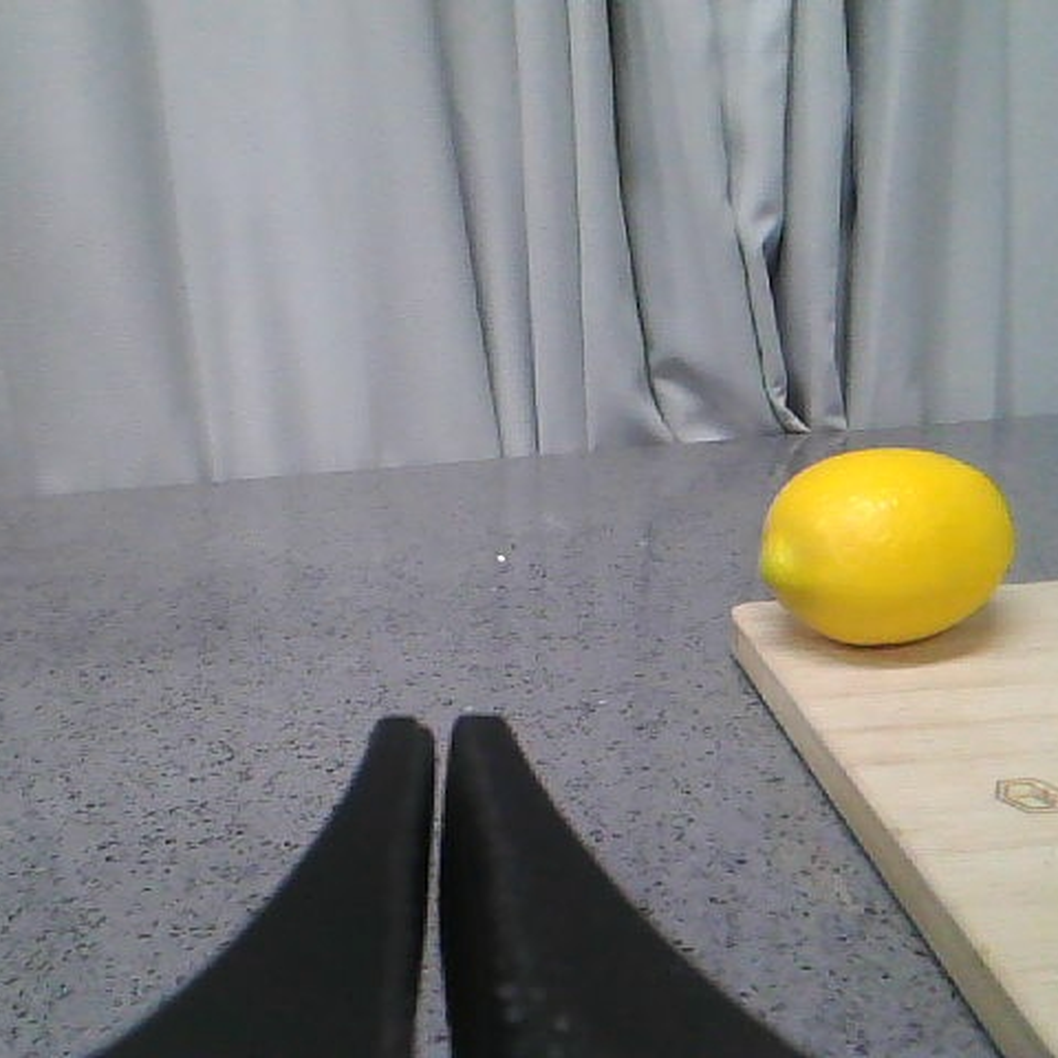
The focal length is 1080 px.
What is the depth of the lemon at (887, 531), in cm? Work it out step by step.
Actual span ≈ 6.5 cm
Opposite edges: (887, 448), (887, 642)
Span in the image = 642 - 448 = 194 px
Distance from the camera = focal length · actual span / span in the image = 1080 · 6.5 / 194 = 36.2 cm
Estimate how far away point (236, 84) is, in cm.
68.3
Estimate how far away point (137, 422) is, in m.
0.725
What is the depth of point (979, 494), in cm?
35.4
